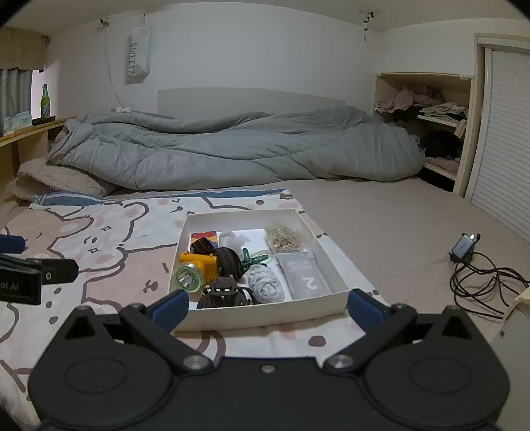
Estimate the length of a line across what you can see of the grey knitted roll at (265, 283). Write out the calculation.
Real size ≈ 4.4 cm
Edge pixels: (252, 292), (277, 277)
Size in pixels = sqrt((277 - 252)^2 + (292 - 277)^2) = 29 px
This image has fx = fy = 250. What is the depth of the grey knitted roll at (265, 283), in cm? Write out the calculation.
Distance from the camera = focal length * real size / size in pixels = 250 * 4.4 / 29 = 37.9 cm
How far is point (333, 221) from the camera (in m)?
0.697
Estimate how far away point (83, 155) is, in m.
0.692
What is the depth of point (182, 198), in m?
0.719
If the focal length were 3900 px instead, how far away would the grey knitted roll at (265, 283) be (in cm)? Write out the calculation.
Distance from the camera = focal length * real size / size in pixels = 3900 * 4.4 / 29 = 591.7 cm
